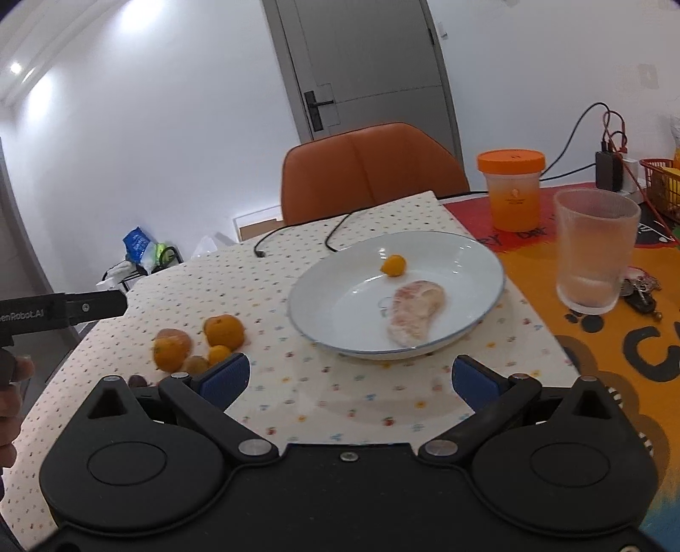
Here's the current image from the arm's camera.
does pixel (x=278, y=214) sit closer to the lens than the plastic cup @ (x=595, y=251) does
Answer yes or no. no
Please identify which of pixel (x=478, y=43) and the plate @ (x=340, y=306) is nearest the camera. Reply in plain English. Looking at pixel (x=478, y=43) and the plate @ (x=340, y=306), the camera sits closer to the plate @ (x=340, y=306).
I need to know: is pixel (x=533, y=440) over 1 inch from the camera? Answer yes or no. yes
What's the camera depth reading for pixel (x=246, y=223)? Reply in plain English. The depth of pixel (x=246, y=223) is 71.9 inches.
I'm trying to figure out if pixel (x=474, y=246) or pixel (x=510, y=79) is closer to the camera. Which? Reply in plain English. Between pixel (x=474, y=246) and pixel (x=510, y=79), the one more in the foreground is pixel (x=474, y=246).
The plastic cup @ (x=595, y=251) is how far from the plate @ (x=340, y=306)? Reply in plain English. Going straight from the plate @ (x=340, y=306) to the plastic cup @ (x=595, y=251) covers 10.1 inches.
